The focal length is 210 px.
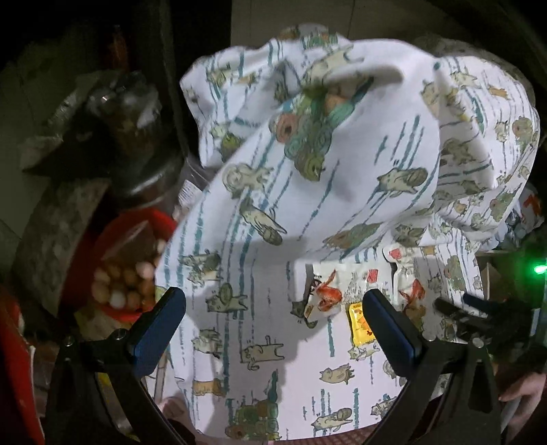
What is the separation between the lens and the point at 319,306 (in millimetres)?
240

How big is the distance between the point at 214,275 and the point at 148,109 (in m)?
0.259

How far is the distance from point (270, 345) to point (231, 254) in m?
0.120

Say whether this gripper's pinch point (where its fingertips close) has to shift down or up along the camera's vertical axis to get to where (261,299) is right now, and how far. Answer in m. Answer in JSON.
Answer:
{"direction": "down", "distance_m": 0.054}

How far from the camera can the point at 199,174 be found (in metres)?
0.380

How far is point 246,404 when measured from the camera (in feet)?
0.590

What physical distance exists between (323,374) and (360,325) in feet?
0.257

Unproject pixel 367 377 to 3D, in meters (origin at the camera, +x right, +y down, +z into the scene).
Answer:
(0.123, 0.193, 0.201)

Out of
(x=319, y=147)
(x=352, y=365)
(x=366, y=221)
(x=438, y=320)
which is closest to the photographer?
(x=319, y=147)

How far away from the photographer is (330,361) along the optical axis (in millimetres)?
215

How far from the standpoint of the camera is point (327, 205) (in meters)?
0.157

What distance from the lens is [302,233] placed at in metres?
0.184

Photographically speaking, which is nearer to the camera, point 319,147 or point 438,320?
point 319,147

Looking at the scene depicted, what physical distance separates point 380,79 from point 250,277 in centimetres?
24.8

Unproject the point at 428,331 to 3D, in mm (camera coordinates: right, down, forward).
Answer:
(245, 161, 232)

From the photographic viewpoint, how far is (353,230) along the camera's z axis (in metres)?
0.183

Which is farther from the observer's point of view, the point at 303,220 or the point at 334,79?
the point at 303,220

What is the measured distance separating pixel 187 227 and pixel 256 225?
0.221 feet

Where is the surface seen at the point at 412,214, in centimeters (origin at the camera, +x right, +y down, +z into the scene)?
(15.2, -1.5, 19.1)

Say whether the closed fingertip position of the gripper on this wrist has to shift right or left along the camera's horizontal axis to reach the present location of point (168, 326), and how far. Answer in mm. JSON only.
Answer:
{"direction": "left", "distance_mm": 49}

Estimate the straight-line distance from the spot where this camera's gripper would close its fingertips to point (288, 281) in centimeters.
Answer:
14.1

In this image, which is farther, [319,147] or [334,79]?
[319,147]

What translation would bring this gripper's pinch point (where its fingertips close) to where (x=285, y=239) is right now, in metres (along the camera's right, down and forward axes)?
(0.013, -0.024, 0.065)

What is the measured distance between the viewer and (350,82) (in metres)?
0.100

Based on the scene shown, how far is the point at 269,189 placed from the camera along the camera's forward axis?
0.186 meters

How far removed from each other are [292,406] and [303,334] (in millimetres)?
97

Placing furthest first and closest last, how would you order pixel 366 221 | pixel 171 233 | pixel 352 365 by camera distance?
pixel 171 233 → pixel 352 365 → pixel 366 221
